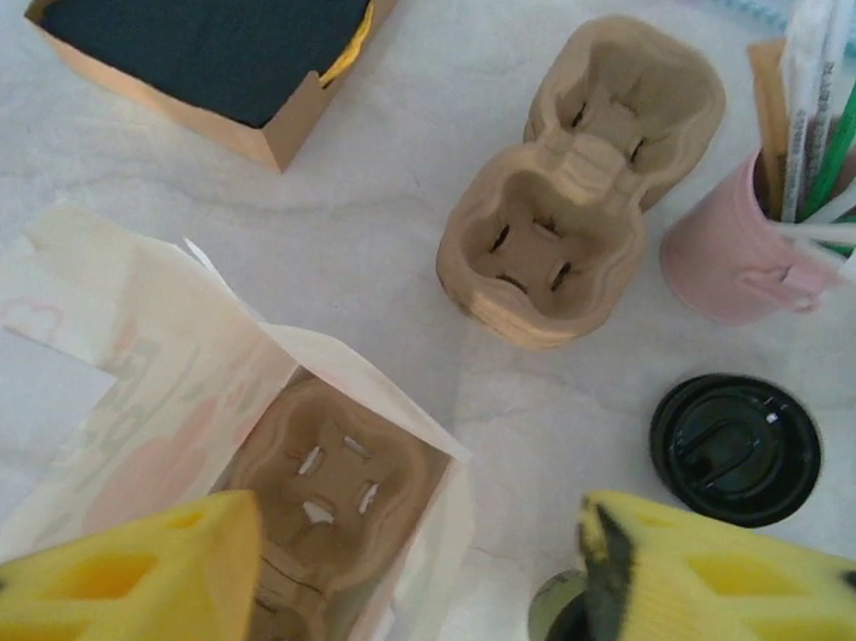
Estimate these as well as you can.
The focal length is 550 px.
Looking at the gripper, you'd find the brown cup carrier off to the left in this shot.
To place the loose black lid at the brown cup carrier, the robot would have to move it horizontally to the left in the image.
